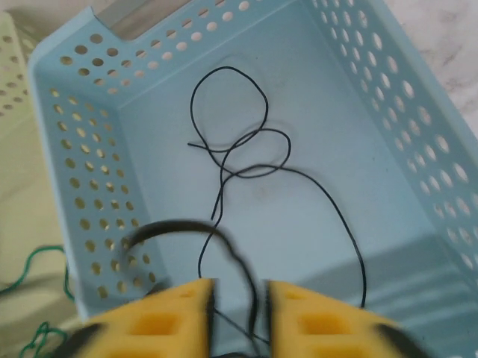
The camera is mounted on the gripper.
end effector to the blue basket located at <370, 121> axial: 5.1 inches
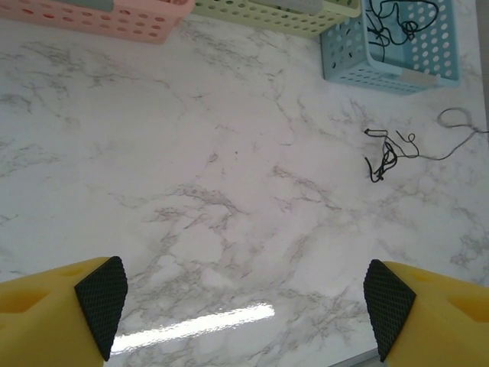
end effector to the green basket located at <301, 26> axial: 14.4 inches
